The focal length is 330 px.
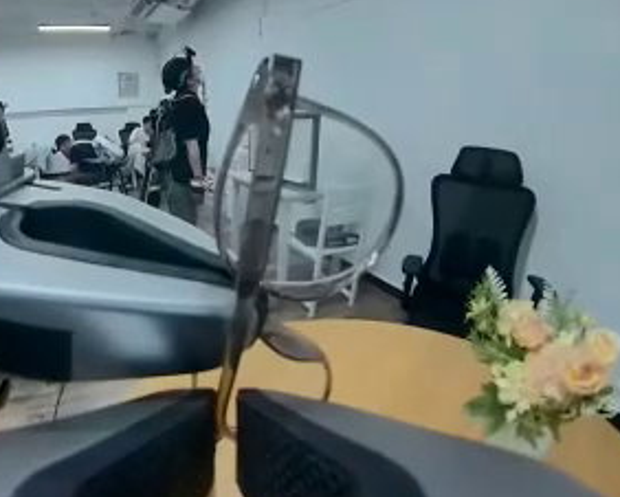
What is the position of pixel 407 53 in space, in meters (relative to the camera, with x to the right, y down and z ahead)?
(0.685, -1.240, 1.995)

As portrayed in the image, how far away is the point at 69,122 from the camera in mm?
4559

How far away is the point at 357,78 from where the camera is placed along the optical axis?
2.360m

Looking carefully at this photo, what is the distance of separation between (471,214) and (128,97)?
5.780 metres

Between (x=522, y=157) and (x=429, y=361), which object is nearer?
(x=429, y=361)

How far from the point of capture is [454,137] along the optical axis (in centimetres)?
191.5

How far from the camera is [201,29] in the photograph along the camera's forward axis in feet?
13.886

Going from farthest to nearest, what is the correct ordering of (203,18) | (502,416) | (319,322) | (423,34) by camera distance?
(203,18), (423,34), (319,322), (502,416)

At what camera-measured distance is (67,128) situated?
15.022 ft

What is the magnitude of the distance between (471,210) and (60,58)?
638.7 centimetres

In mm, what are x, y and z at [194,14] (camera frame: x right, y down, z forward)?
(-1680, -3774, 4347)

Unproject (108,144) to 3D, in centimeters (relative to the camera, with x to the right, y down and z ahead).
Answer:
(-237.9, -126.8, 336.9)

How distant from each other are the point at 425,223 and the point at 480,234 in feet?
1.829

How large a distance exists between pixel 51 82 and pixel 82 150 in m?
2.623

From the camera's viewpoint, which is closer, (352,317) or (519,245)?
(519,245)

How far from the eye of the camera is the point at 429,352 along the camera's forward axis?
74.5cm

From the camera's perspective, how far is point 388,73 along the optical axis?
2153 mm

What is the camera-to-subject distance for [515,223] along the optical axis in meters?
1.596

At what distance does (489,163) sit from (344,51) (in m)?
1.481

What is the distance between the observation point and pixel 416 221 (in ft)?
7.357

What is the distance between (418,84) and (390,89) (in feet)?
0.751

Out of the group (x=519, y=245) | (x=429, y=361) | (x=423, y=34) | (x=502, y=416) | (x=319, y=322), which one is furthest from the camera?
(x=423, y=34)

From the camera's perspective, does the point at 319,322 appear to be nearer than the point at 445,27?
Yes
